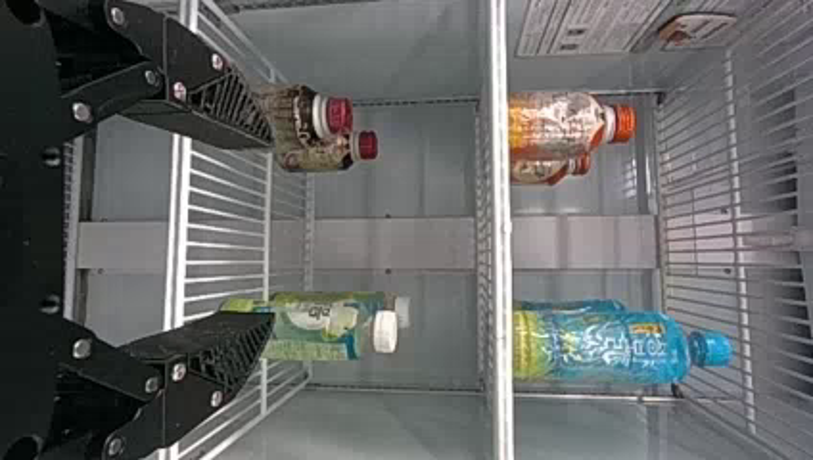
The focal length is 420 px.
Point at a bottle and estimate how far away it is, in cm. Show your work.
Location: (627, 347)
Edge pixels: (622, 382), (623, 313)
Size in the image = √((623 − 622)² + (382 − 313)²) = 69 px
True size ≈ 6.2 cm
Depth = focal length × true size / size in the image = 420 × 6.2 / 69 = 37.7 cm
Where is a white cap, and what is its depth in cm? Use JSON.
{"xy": [384, 324], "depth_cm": 40.2}
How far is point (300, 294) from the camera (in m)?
0.541
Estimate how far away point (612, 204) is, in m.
0.677
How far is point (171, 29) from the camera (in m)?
0.122
